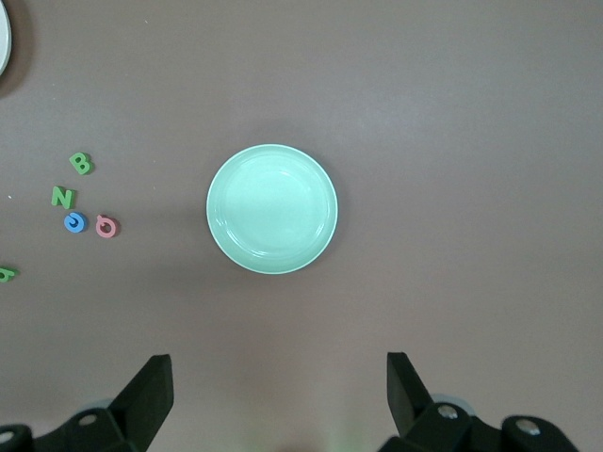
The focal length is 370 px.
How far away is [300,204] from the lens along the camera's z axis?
0.570 meters

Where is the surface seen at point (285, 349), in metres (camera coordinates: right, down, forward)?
(-0.030, 0.209, 0.622)

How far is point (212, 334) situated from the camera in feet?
2.034

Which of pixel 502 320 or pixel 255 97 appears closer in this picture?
pixel 255 97

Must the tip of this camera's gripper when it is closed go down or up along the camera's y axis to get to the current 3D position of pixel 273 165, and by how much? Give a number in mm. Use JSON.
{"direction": "up", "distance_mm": 155}

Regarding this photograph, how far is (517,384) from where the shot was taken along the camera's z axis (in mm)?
624

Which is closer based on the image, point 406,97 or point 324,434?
point 406,97

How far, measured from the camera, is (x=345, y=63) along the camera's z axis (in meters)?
0.533

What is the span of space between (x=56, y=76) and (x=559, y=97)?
753mm

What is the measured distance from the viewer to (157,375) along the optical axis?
134 mm

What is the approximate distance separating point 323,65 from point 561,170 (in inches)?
15.58

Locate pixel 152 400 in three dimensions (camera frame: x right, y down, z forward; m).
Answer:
(-0.054, 0.062, 0.129)

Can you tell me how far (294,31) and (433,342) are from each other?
539 mm

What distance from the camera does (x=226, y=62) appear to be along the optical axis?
1.761 ft

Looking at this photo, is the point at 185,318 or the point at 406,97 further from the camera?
the point at 185,318

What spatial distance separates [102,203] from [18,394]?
1.298ft

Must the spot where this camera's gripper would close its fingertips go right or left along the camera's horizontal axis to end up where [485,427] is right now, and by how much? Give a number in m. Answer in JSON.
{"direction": "right", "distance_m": 0.063}

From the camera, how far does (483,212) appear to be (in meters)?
0.568

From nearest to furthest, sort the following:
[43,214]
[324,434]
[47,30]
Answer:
[47,30]
[43,214]
[324,434]

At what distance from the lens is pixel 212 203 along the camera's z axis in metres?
0.556

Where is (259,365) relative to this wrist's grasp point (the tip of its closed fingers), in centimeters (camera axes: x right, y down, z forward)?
(-6.5, 18.0, 46.5)

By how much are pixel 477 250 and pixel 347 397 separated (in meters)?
0.335

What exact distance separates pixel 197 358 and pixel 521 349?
553mm

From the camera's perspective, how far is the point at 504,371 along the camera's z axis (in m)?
0.619

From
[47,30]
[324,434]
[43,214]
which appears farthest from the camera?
[324,434]

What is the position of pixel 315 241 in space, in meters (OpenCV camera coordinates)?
(0.018, 0.022, 0.572)

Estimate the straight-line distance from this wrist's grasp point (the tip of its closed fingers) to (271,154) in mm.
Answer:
426
